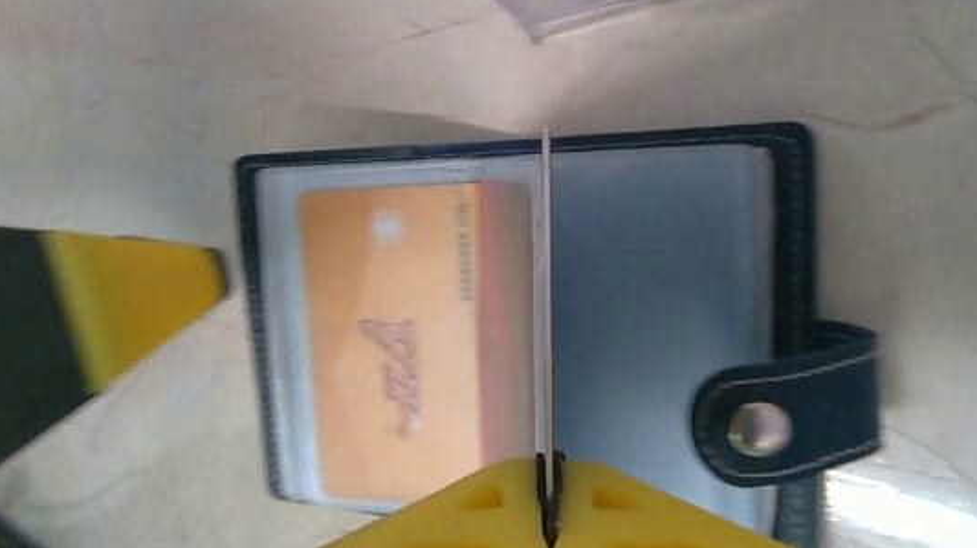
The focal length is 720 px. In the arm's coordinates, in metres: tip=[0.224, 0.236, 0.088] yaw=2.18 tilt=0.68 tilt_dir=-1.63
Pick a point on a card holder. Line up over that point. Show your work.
Card holder: pixel (660, 283)
Where the gripper would land: (684, 408)
Error right in the picture ≈ -0.015 m
Error up in the picture ≈ 0.019 m
Picture right, in the arm's axes = (cos(yaw), sin(yaw)) = (cos(2.18), sin(2.18)) = (-0.572, 0.820)
Picture up, in the arm's axes = (-sin(yaw), cos(yaw)) = (-0.820, -0.572)
Move = error right * picture right + error up * picture up = -0.015 * (-0.572, 0.820) + 0.019 * (-0.820, -0.572) = (-0.007, -0.023) m
Target = tip + move = (0.224, 0.236) + (-0.007, -0.023) = (0.217, 0.213) m
Length of the move = sqrt((-0.007)^2 + (-0.023)^2) = 0.024 m
Lined up to begin with (within 0.02 m)? 0.024 >= 0.02, so no
